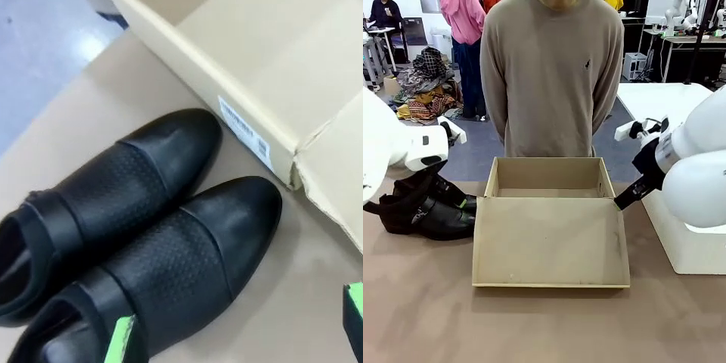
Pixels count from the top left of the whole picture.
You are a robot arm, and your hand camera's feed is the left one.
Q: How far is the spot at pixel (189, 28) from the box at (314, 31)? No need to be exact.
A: Looks like 13 cm.
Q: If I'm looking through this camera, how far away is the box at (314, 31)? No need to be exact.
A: 33 cm.
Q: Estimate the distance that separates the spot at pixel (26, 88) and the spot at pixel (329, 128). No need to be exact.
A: 170 cm
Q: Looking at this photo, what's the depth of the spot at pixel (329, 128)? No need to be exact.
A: It's about 19 cm away.
